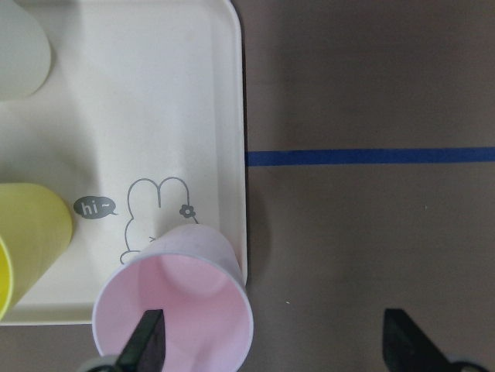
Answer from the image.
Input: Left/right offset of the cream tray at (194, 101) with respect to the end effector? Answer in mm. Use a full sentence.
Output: Compared with the fingertips, the cream tray at (194, 101) sits off to the side by 49 millimetres left.
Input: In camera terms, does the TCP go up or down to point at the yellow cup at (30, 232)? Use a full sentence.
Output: To point straight at the yellow cup at (30, 232), the robot's hand shifts in its camera picture up.
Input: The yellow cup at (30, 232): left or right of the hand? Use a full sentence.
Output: The yellow cup at (30, 232) lies to the gripper's left.
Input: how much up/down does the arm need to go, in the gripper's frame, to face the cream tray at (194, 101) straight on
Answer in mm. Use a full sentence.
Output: The TCP, moving up or down in the tool frame to center on the cream tray at (194, 101), needs to go 104 millimetres up.
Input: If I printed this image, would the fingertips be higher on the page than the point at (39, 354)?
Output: Yes.
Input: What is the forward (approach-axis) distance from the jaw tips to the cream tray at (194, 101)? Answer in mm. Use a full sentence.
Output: For the fingertips to be even with the cream tray at (194, 101), the arm must advance 87 millimetres.
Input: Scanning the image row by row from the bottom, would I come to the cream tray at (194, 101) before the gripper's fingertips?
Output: No.
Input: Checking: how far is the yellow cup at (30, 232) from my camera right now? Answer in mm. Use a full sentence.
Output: The yellow cup at (30, 232) appears at a camera distance of 189 millimetres.
